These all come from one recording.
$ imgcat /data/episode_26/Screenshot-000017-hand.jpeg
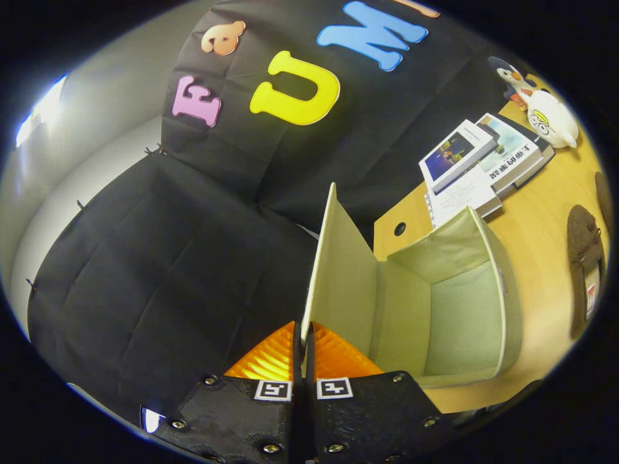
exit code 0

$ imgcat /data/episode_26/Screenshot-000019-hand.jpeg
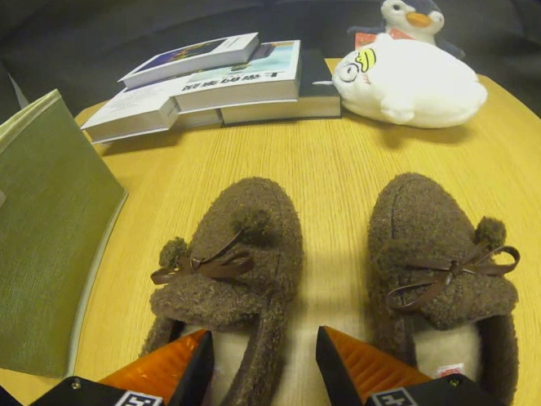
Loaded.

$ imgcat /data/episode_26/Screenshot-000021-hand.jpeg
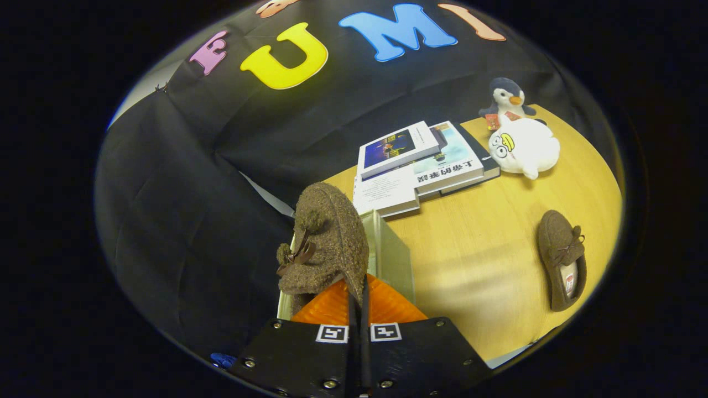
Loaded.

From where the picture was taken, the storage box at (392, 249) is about 275 millimetres away.
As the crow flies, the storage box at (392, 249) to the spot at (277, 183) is 855 millimetres.
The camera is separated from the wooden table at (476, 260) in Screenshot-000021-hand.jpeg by 279 millimetres.
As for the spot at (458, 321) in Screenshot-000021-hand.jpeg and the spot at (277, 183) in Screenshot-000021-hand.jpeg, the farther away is the spot at (277, 183) in Screenshot-000021-hand.jpeg.
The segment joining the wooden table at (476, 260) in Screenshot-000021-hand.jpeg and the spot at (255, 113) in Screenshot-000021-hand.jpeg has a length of 941 millimetres.
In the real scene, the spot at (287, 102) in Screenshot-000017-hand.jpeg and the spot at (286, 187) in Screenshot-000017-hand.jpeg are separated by 451 millimetres, point to point.
